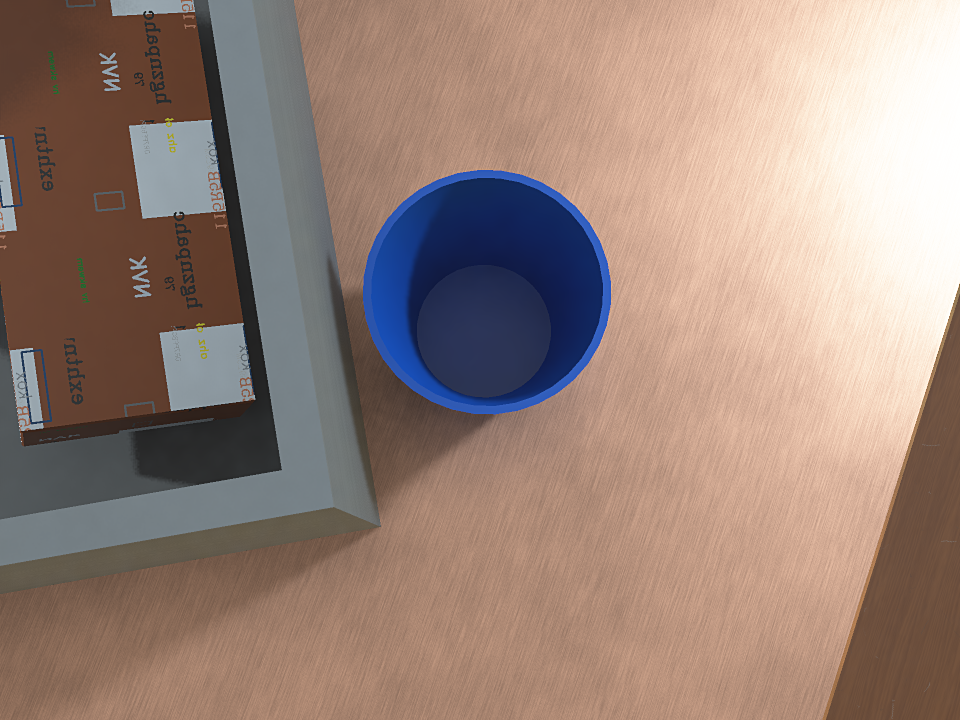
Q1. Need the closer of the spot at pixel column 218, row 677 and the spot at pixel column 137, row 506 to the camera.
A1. the spot at pixel column 137, row 506

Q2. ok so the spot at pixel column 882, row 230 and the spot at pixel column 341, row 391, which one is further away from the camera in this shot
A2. the spot at pixel column 882, row 230

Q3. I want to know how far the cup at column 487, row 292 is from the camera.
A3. 61.6 cm

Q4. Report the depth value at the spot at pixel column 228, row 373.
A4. 56.9 cm

